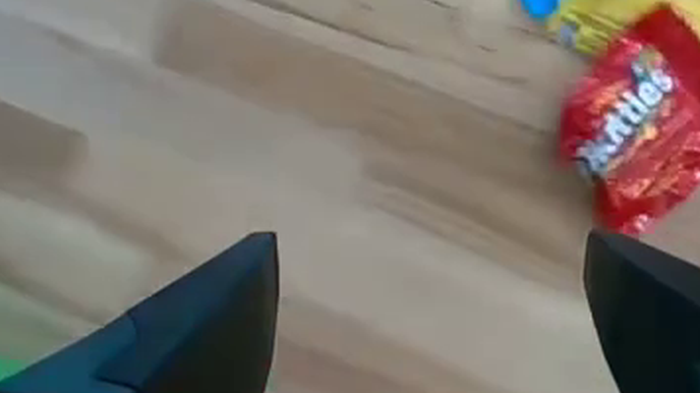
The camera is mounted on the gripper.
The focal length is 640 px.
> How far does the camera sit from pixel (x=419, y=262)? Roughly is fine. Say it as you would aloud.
twenty-nine centimetres
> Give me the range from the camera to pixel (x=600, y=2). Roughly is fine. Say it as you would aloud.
twenty-six centimetres
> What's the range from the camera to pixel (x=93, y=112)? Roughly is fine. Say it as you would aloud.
thirty-two centimetres
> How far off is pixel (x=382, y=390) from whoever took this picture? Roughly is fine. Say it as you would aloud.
thirty centimetres
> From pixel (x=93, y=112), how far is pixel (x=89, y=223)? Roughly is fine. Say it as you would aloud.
five centimetres
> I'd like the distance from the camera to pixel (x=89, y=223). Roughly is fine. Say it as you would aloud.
thirty-three centimetres
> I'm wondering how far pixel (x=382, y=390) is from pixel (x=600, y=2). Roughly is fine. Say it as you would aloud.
twenty centimetres
